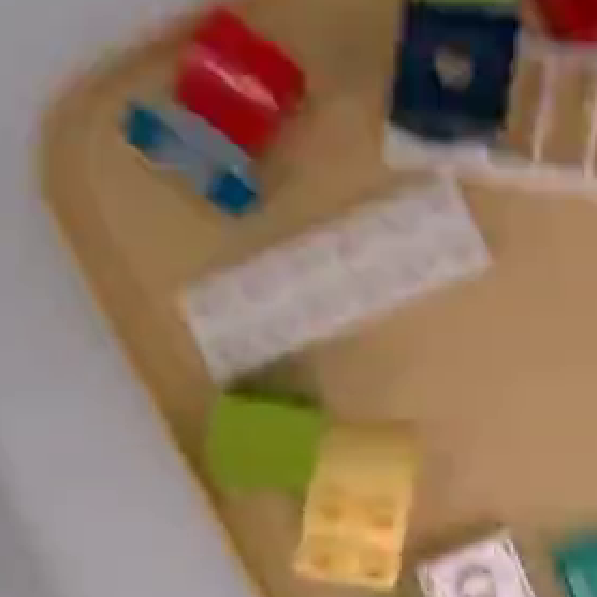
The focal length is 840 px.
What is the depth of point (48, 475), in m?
0.296
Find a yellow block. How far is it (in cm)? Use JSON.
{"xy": [359, 497], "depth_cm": 27.0}
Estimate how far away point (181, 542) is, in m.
0.295
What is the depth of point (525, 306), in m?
0.284
